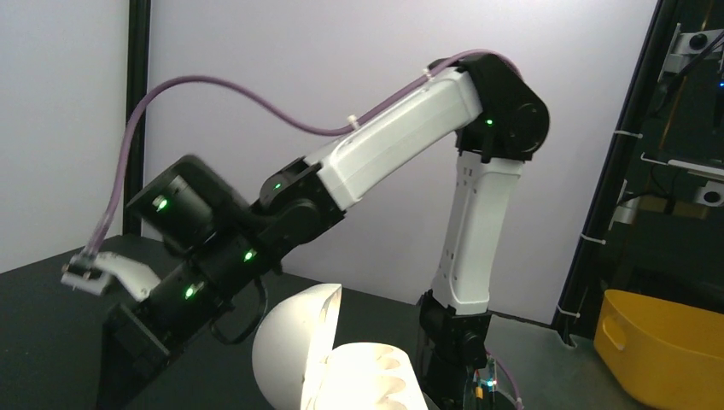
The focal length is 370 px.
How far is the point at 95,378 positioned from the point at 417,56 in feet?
2.38

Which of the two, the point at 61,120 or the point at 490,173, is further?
the point at 61,120

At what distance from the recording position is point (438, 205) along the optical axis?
78.0 cm

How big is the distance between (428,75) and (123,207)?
822mm

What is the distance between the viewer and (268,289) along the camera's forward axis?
73.8cm

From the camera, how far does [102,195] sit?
0.82 meters

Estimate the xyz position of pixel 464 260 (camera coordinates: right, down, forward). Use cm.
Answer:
(11.6, 6.2, 43.7)

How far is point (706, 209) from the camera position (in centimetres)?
70.5

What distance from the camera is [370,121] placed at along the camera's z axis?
359 millimetres

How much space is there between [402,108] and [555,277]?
0.60 meters

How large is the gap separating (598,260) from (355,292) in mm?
490

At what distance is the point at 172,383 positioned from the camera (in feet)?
1.50

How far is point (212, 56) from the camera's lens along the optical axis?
2.648 ft

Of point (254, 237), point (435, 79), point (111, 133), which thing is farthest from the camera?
point (111, 133)

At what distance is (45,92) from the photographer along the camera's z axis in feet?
2.13

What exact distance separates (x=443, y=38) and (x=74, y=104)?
725 mm

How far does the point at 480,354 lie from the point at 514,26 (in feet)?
1.95

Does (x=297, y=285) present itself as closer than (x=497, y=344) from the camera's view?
No

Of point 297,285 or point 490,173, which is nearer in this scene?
point 490,173

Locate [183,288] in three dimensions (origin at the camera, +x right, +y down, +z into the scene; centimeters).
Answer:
(-15.8, 7.0, 32.2)

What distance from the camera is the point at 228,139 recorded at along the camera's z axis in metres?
0.84

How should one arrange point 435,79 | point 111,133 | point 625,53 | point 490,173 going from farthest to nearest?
point 111,133, point 625,53, point 490,173, point 435,79

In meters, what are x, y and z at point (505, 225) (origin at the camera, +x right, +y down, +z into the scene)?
(0.290, 0.037, 0.770)
